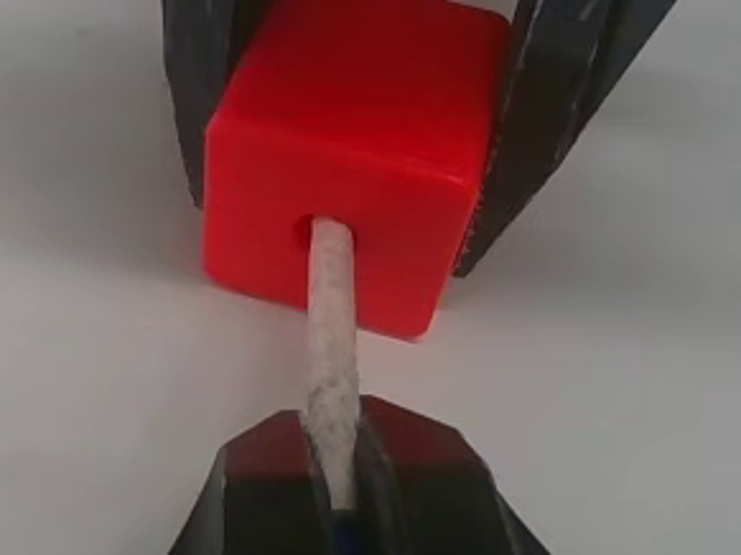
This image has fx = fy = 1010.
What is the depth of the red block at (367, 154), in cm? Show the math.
True span ≈ 2.8 cm
Edges: (215, 114), (481, 184)
Span in the image = √((481 - 215)² + (184 - 114)²) = 275 px
Distance = focal length · true span / span in the image = 1010 · 2.8 / 275 = 10.3 cm
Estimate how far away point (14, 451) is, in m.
0.110
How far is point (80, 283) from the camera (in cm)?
12.3
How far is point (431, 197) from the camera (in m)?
0.102
